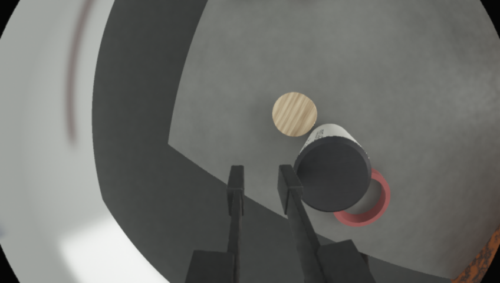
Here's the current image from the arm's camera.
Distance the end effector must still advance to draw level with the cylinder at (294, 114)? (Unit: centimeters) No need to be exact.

About 9 centimetres.

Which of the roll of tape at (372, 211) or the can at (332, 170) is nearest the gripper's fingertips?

Looks like the can.

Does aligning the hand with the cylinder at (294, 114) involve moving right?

Yes

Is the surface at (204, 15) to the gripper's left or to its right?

The answer is left.

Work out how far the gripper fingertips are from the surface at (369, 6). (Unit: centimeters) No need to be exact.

That's about 29 centimetres.

